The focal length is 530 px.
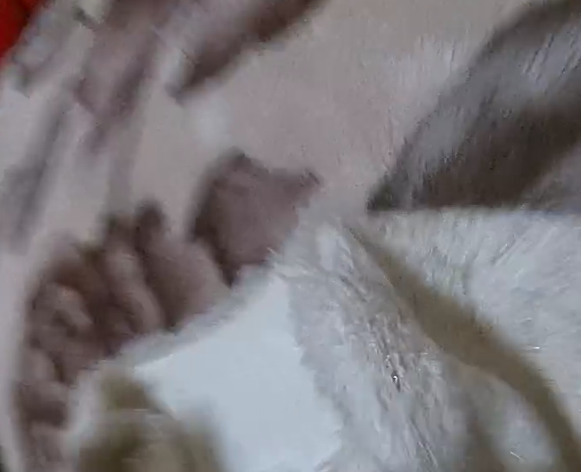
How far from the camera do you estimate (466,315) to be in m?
0.154

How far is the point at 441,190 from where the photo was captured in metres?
0.186

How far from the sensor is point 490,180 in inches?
6.86

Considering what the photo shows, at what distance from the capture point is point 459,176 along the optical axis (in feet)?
0.598

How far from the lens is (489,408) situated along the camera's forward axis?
142 mm

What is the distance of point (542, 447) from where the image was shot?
13.2cm

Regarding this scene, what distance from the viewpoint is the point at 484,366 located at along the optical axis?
0.147 meters

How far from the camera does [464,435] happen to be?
0.466 feet

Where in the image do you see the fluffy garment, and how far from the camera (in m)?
(511,376), 0.142 m
